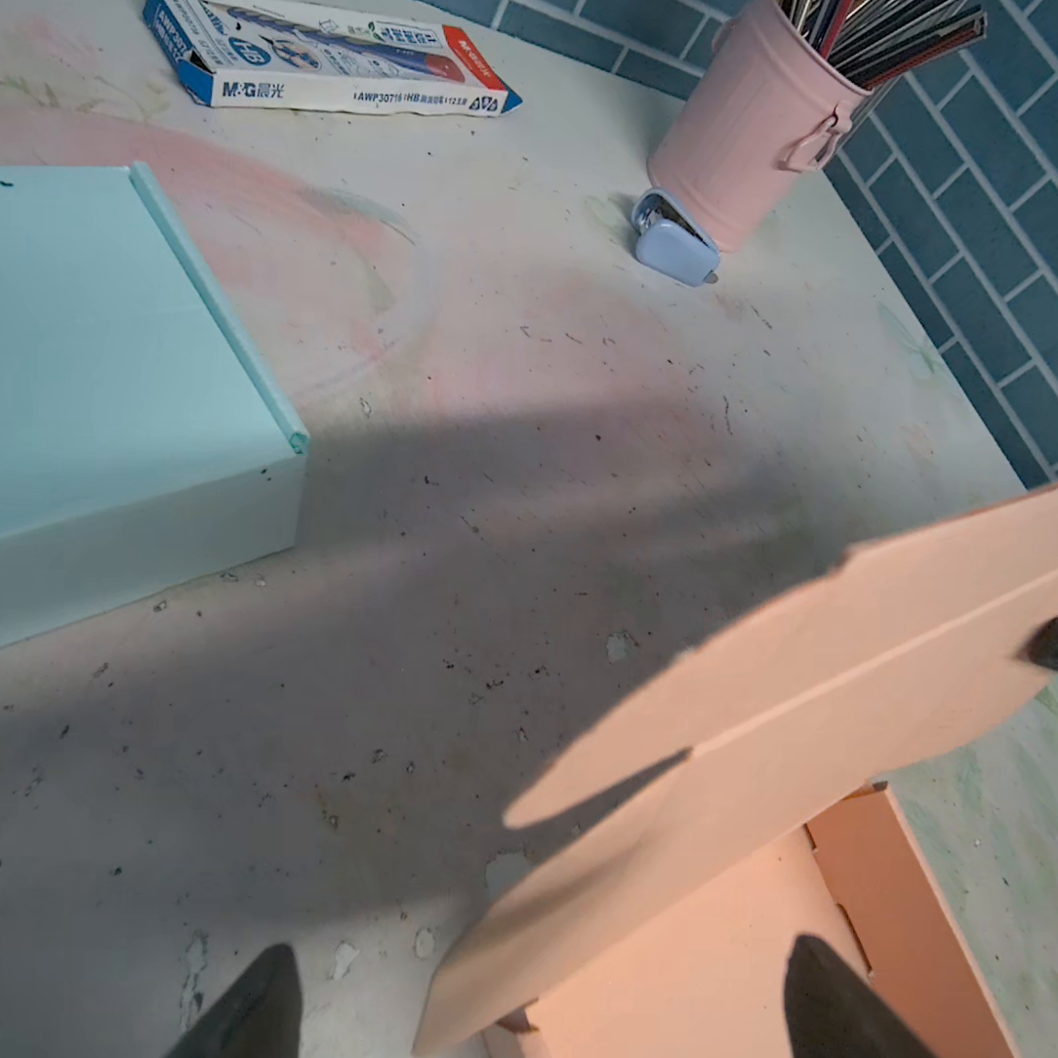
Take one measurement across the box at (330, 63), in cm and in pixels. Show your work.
True size ≈ 18.6 cm
Edges: (159, 41), (507, 86)
Size in the image = √((507 − 159)² + (86 − 41)²) = 351 px
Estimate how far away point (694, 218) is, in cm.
46.6
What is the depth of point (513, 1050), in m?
0.180
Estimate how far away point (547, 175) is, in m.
0.407
